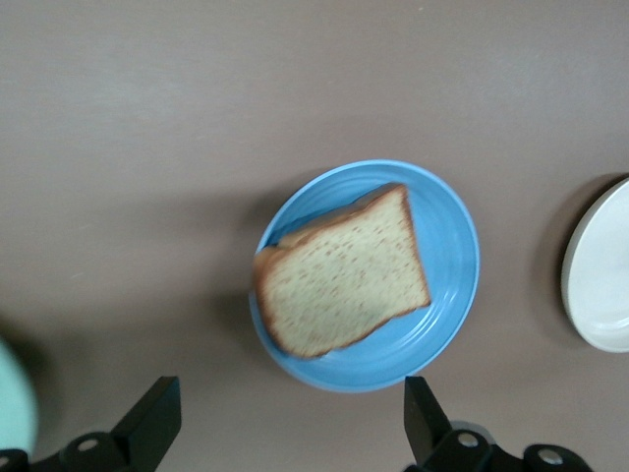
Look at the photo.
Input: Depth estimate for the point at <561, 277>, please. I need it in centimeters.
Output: 38.8
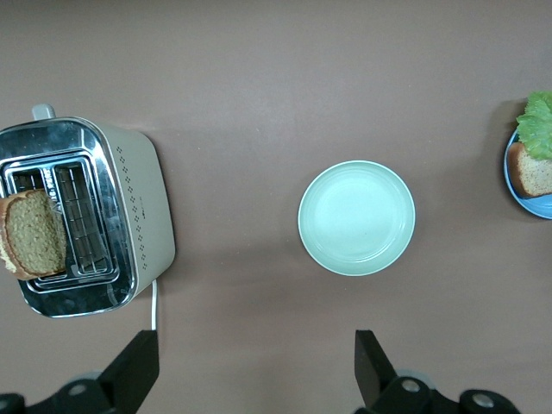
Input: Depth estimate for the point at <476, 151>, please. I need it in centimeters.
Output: 57.3
